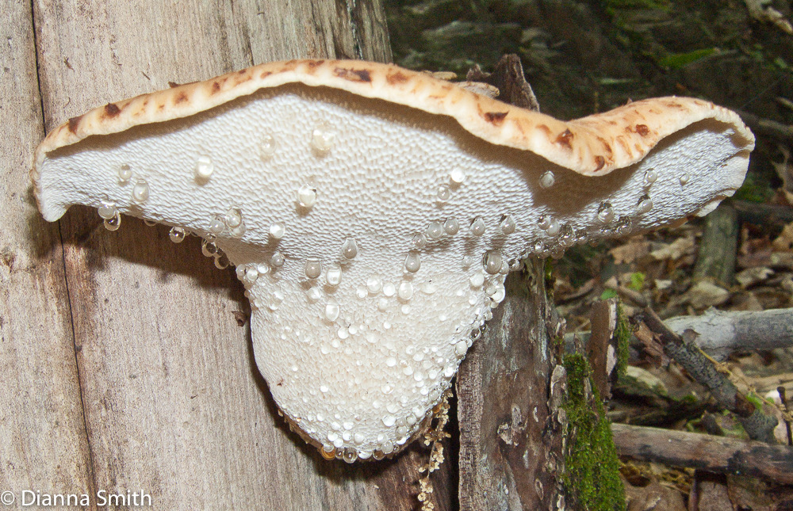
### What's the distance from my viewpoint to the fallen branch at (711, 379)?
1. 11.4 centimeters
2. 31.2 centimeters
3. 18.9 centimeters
2.

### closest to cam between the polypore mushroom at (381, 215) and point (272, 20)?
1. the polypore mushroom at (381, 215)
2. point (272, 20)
1.

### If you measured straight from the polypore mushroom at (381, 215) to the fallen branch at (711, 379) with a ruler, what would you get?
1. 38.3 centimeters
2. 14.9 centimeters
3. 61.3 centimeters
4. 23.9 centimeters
4.

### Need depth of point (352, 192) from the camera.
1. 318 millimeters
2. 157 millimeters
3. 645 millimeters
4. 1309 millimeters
2.

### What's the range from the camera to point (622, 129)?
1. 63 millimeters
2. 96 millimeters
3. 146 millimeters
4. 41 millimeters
3.

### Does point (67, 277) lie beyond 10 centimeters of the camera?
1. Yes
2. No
1.

